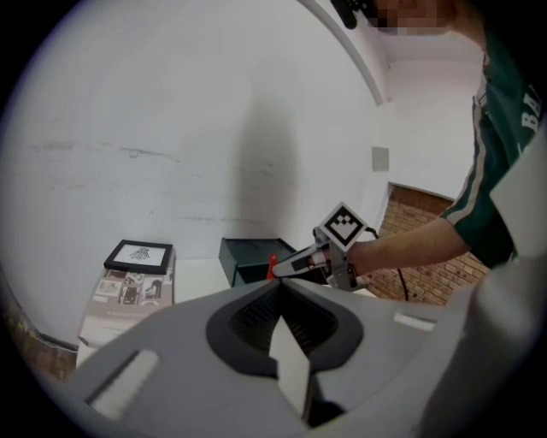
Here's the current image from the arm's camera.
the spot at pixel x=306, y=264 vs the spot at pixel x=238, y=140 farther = The spot at pixel x=238, y=140.
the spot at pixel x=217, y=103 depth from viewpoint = 262 mm.
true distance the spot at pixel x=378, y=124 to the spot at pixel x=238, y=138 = 1254 mm.
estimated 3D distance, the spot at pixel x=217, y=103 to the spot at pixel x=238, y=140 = 119 mm.
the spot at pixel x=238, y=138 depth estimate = 329 mm.
